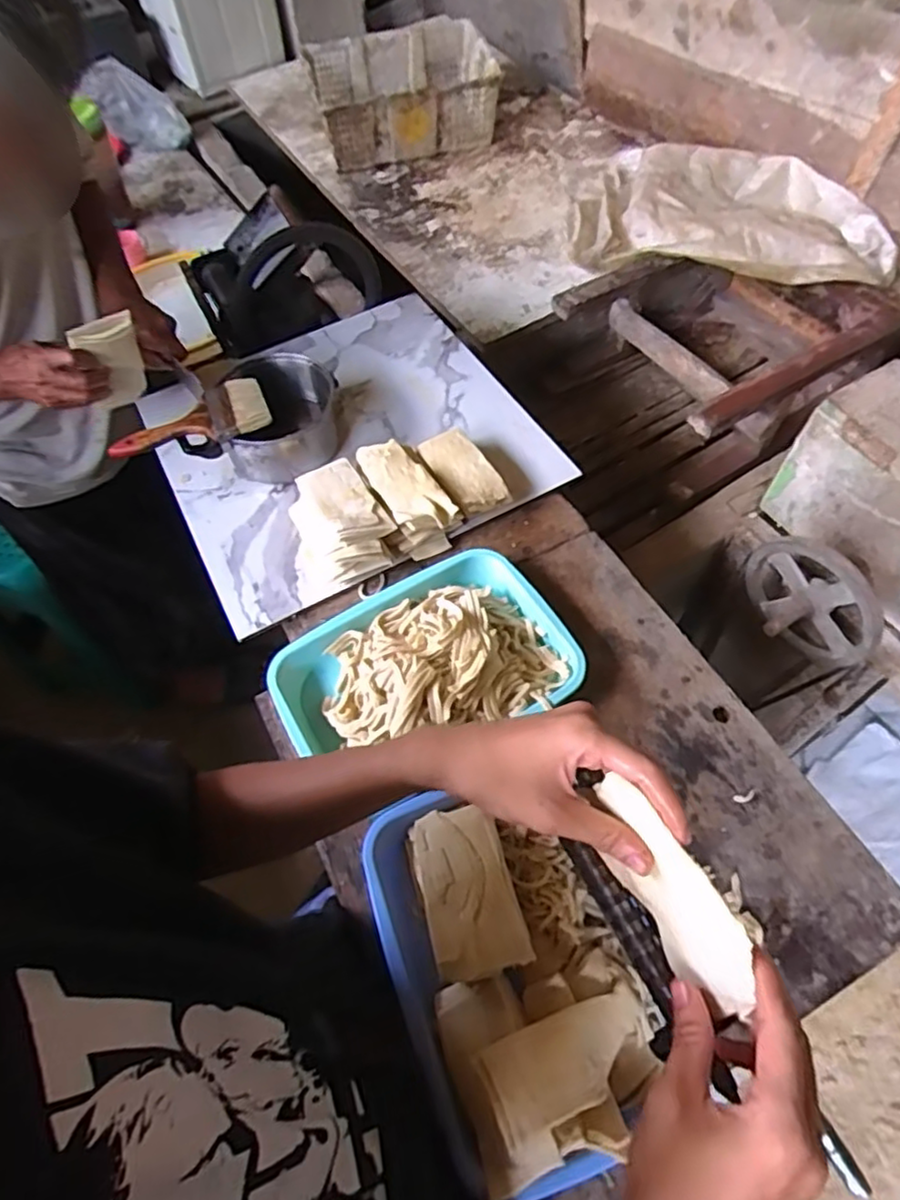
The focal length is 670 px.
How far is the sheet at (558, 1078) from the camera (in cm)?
52.8
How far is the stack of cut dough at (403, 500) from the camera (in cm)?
84.6
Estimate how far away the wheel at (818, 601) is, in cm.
92.5
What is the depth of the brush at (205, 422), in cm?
84.1
